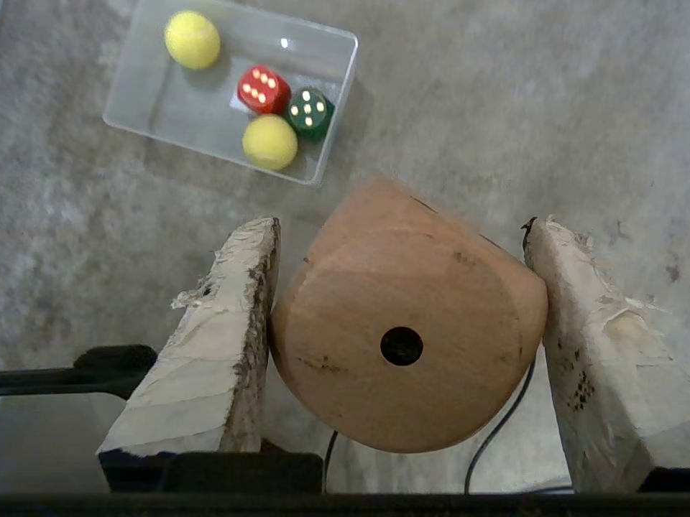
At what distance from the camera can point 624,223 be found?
55.5 cm

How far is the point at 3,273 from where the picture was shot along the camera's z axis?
2.105ft

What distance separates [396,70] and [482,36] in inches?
4.59

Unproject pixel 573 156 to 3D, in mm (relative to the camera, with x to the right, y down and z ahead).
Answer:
(282, -126, 562)

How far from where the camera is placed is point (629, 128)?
0.556 m

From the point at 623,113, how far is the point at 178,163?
0.568 meters

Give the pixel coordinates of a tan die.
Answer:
[405, 317]

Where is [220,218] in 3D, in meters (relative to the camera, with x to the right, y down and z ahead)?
(-0.162, -0.051, 0.610)

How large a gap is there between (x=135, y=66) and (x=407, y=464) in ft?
2.074

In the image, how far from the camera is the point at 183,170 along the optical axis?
2.023 feet

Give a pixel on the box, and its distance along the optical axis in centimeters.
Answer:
[153,108], 62.3 centimeters

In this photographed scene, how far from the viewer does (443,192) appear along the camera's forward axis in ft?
1.899

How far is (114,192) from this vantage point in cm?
62.6

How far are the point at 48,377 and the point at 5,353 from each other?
1.078ft

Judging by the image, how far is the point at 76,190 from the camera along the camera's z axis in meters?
0.632

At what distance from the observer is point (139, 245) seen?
0.621m
